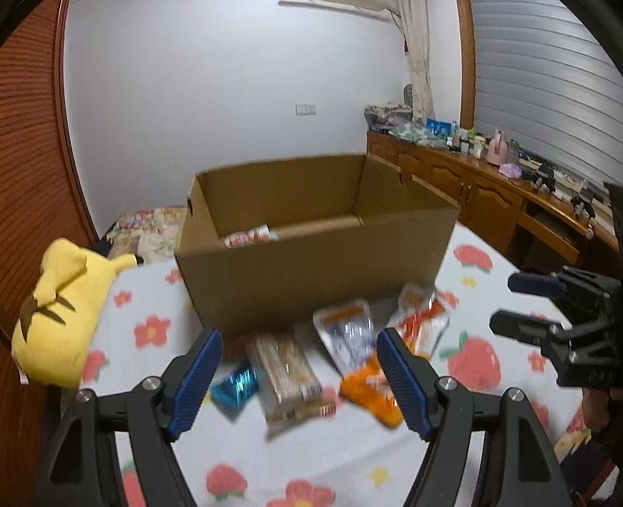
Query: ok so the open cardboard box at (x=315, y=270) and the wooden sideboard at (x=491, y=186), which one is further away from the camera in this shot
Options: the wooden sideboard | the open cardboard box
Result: the wooden sideboard
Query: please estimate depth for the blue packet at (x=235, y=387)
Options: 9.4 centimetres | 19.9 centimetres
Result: 19.9 centimetres
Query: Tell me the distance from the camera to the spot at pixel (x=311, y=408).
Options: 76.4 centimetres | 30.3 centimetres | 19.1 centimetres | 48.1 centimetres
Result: 19.1 centimetres
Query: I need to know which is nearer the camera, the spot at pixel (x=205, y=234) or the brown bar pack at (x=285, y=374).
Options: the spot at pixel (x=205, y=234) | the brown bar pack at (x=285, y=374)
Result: the brown bar pack at (x=285, y=374)
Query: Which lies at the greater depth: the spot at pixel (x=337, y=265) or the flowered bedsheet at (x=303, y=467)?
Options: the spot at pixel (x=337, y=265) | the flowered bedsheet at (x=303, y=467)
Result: the spot at pixel (x=337, y=265)
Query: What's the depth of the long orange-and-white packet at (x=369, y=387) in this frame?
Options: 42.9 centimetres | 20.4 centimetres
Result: 20.4 centimetres
